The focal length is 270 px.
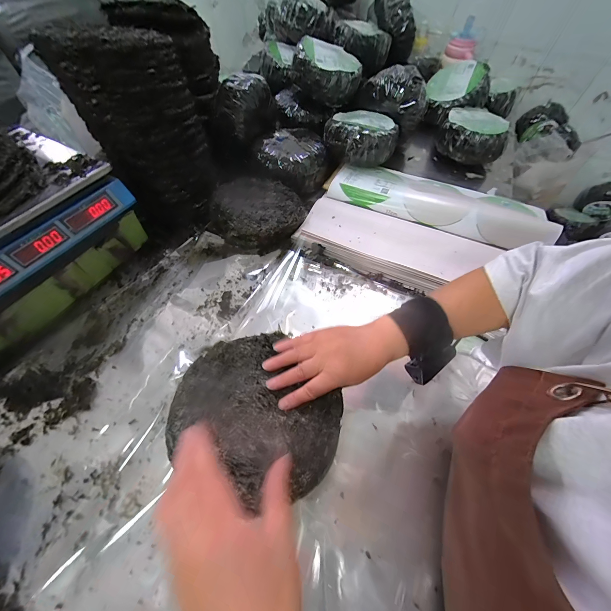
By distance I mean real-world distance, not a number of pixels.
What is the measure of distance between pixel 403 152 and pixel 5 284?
107.7cm

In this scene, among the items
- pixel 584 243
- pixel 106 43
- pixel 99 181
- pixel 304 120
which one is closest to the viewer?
pixel 584 243

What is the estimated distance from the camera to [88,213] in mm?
463

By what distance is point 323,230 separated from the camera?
2.039 feet

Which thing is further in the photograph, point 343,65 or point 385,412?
point 343,65

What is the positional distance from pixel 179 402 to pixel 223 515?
0.549 feet

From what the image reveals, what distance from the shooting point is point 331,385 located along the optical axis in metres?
0.309

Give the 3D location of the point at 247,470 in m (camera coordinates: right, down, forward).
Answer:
(-0.060, 0.172, 0.282)

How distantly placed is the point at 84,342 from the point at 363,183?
695 mm

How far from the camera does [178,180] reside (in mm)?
568

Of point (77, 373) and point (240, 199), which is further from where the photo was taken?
point (240, 199)

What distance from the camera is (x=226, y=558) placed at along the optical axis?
0.548 ft

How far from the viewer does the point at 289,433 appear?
30.7cm

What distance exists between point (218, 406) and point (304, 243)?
0.401 meters

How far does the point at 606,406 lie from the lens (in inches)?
7.46

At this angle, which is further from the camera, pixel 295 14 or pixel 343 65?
pixel 295 14

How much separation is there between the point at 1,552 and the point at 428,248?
823 mm

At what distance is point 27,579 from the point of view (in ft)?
1.025

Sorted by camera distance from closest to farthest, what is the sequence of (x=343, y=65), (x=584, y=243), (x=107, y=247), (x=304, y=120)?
(x=584, y=243) → (x=107, y=247) → (x=343, y=65) → (x=304, y=120)

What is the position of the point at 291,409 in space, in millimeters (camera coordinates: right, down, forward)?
(-17, 122, 319)

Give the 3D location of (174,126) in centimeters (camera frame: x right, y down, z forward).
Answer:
(-24.7, -33.7, 51.3)

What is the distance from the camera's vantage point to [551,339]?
26.9cm

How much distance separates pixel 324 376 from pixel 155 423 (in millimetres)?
284
